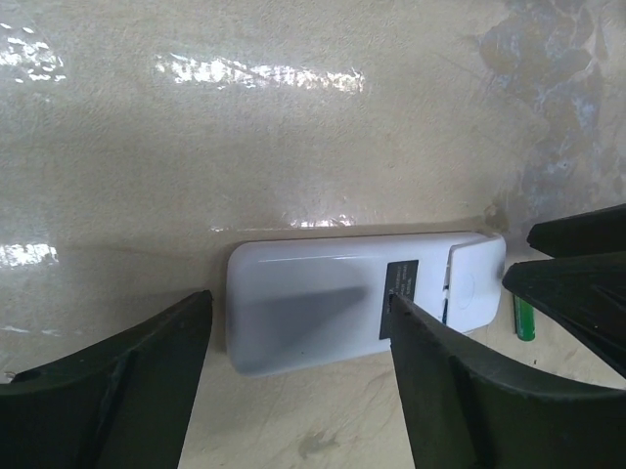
Give me the direct distance from the spot at (338, 276) to the spot at (428, 203).
(1) 12.7 cm
(2) 6.5 cm
(2) 6.5 cm
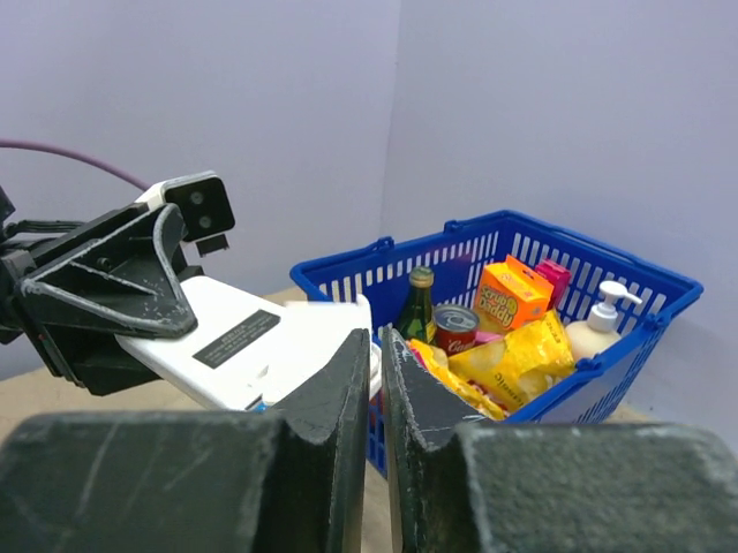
Give me the direct distance from the spot at (293, 112) to the spot at (337, 99).
(1) 6.1 cm
(2) 9.3 cm
(2) 9.3 cm
